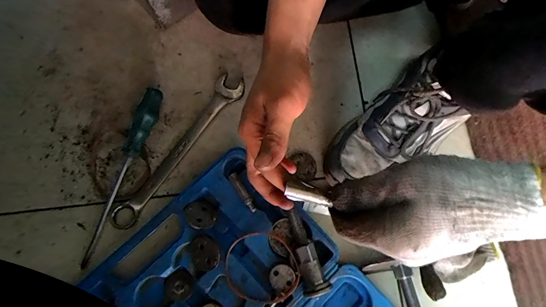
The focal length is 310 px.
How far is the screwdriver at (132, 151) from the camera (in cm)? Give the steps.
Edges: (150, 86), (85, 268)
Real size across the view: about 25.4 cm
Apparent size = sqrt((150 - 85)^2 + (268 - 86)^2) = 193 px
Depth = focal length * real size / apparent size = 310 * 25.4 / 193 = 40.8 cm
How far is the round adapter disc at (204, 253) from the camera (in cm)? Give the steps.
Edges: (204, 235), (204, 271)
Real size across the view: about 4.4 cm
Apparent size = 271 - 235 = 36 px
Depth = focal length * real size / apparent size = 310 * 4.4 / 36 = 37.9 cm
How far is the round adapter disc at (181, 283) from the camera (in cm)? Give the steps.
Edges: (179, 268), (179, 302)
Real size across the view: about 4.1 cm
Apparent size = 302 - 268 = 34 px
Depth = focal length * real size / apparent size = 310 * 4.1 / 34 = 37.4 cm
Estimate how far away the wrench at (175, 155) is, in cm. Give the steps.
Edges: (242, 77), (120, 229)
Real size across the view: about 26.9 cm
Apparent size = sqrt((242 - 120)^2 + (229 - 77)^2) = 195 px
Depth = focal length * real size / apparent size = 310 * 26.9 / 195 = 42.8 cm
